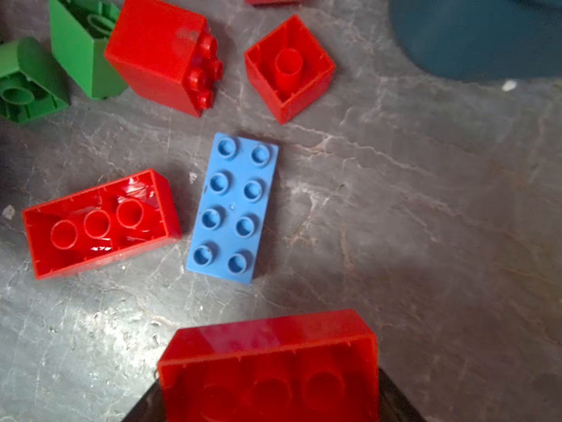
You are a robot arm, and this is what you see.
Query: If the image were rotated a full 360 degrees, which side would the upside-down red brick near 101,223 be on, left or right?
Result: left
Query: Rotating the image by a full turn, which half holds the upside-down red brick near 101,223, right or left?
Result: left
